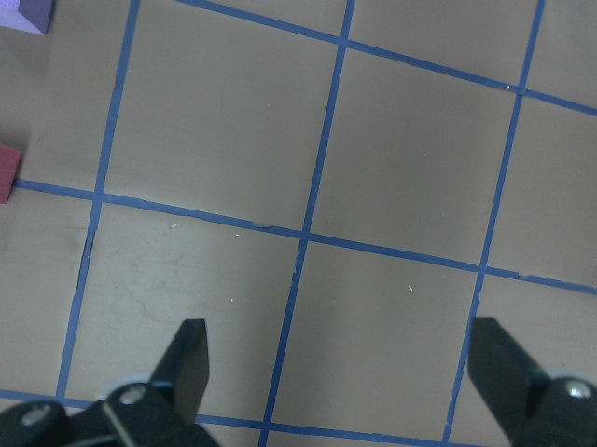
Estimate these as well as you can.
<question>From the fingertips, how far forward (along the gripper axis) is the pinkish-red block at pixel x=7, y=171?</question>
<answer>29.9 centimetres.</answer>
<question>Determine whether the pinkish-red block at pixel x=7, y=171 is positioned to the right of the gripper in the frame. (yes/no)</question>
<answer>No</answer>
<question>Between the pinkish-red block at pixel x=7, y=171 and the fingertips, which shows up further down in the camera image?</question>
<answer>The fingertips.</answer>
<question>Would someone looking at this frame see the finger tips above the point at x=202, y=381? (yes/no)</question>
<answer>Yes.</answer>
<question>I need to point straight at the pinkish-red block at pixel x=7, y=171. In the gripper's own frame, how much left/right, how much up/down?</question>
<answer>Left by 32.9 centimetres; up by 2.9 centimetres.</answer>
